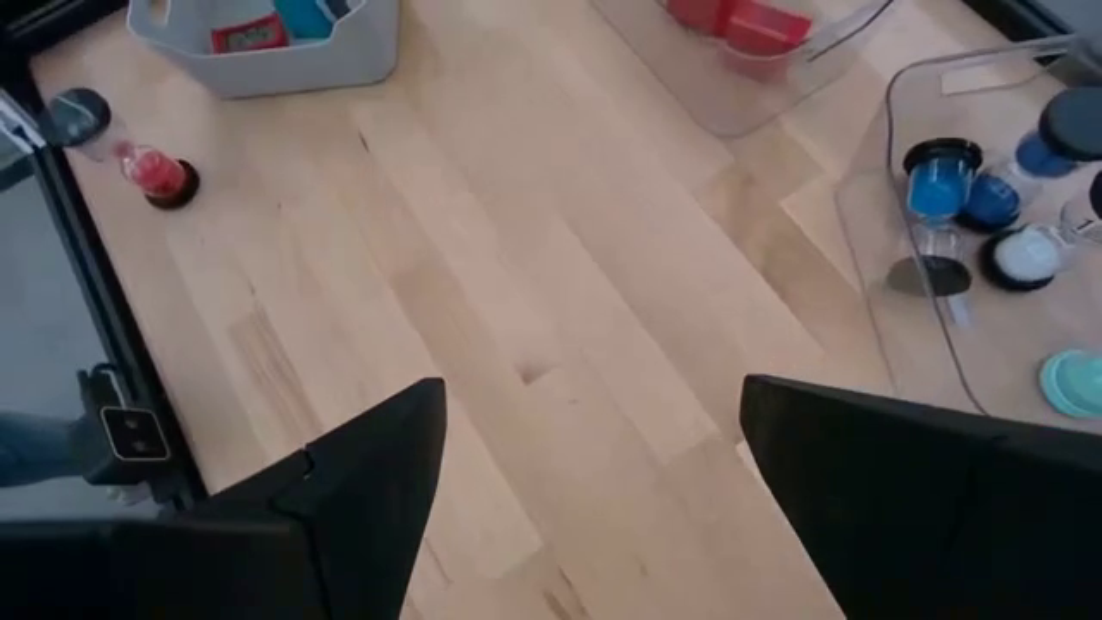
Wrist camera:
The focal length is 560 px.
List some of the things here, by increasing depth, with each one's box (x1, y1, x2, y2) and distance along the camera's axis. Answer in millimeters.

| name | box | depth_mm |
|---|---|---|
| blue sand timer | [957, 88, 1102, 232] | 311 |
| blue plastic object | [1040, 350, 1102, 418] | 353 |
| red sand timer | [40, 88, 200, 210] | 377 |
| clear plastic bin | [837, 36, 1102, 432] | 380 |
| blue plastic object | [904, 138, 983, 224] | 383 |
| red plastic object | [725, 0, 813, 81] | 420 |
| gray plastic bin | [127, 0, 399, 98] | 453 |
| clear plastic bin | [592, 0, 899, 138] | 460 |
| red plastic object | [212, 12, 289, 53] | 506 |

